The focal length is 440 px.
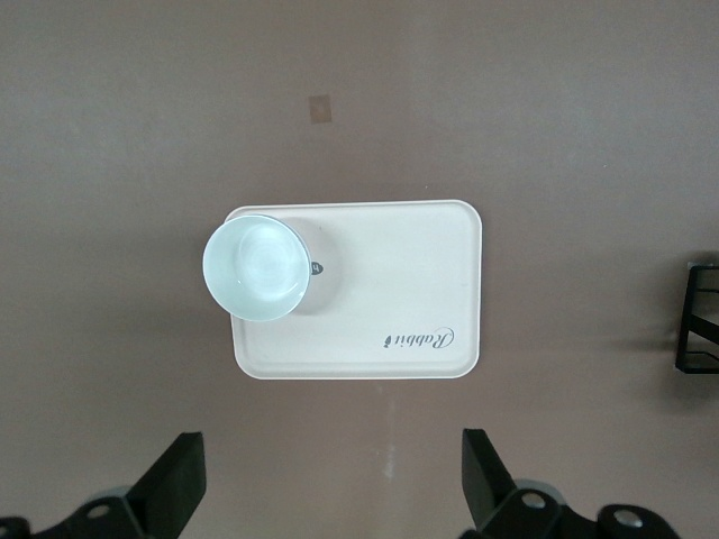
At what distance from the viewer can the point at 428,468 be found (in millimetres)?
588

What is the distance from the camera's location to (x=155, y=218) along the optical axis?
534 mm

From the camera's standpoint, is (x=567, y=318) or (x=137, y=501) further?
(x=567, y=318)

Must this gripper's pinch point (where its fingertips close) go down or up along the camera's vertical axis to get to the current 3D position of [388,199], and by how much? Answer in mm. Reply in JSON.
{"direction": "up", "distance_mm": 150}

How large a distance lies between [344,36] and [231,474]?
22.94 inches

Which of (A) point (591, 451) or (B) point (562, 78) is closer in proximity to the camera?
(B) point (562, 78)

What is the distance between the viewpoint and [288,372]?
0.57 meters

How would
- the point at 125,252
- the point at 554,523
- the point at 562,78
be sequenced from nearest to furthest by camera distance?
1. the point at 554,523
2. the point at 562,78
3. the point at 125,252

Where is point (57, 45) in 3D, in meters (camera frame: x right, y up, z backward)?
(-0.350, 0.263, -0.496)

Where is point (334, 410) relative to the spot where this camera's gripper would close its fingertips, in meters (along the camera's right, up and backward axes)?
(-0.028, -0.118, -0.413)

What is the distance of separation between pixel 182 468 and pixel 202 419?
1.670 ft

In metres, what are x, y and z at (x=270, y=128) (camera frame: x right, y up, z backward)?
(-0.107, 0.169, -0.502)

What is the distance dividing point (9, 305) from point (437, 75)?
61.7 cm

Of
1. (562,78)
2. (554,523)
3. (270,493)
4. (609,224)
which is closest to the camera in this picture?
(554,523)

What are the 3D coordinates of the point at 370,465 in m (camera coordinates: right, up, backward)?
(0.010, -0.261, -0.592)

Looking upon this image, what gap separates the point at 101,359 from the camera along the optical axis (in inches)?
22.91

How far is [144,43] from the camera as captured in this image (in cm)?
49.0

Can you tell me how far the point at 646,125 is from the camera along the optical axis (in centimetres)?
47.7

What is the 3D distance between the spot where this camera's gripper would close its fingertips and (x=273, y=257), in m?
0.38

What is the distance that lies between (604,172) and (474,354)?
0.855 feet

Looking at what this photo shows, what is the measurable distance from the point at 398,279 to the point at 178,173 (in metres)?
0.29

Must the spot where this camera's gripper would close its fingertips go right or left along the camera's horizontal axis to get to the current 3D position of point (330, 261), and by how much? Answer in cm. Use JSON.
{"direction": "left", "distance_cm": 2.9}

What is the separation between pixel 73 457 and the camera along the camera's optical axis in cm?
61.8

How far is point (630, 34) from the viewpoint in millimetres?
458

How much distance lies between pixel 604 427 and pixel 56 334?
73.4 centimetres

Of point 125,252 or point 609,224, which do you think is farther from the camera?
point 125,252

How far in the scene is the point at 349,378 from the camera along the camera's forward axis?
56.6cm
